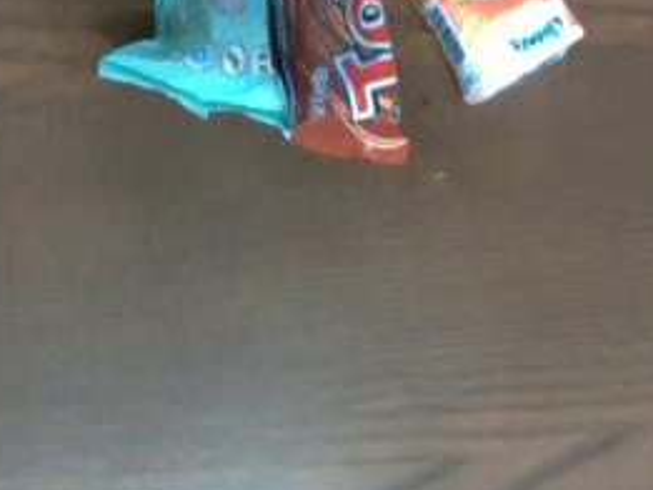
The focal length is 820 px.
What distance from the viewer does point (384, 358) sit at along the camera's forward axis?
0.36 m

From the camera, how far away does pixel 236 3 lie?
32.5cm

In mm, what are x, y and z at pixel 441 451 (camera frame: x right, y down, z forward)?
(51, 92, 358)

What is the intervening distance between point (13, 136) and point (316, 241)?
137 millimetres

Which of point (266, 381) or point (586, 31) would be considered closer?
point (266, 381)

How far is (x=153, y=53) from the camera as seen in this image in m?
0.31

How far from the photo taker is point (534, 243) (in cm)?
37.8

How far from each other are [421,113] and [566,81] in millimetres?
72

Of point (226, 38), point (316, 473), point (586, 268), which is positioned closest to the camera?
point (226, 38)

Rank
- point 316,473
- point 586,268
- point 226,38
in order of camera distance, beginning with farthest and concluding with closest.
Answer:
point 586,268, point 316,473, point 226,38

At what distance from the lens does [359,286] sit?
36.1 cm

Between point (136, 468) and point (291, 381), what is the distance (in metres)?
0.08

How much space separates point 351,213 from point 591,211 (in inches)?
4.46

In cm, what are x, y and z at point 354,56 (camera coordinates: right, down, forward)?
(1.0, -7.4, 33.0)

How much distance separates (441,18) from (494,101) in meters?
0.05

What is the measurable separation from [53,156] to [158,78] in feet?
0.21

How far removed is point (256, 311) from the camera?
13.84 inches

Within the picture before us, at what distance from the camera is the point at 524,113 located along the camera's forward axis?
38.5cm

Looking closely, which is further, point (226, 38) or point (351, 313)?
point (351, 313)

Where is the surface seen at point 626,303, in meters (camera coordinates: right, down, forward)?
(0.139, 0.028, 0.382)

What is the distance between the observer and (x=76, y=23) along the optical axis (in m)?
0.35

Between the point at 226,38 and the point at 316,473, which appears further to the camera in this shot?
the point at 316,473

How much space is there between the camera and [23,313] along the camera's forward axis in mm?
334
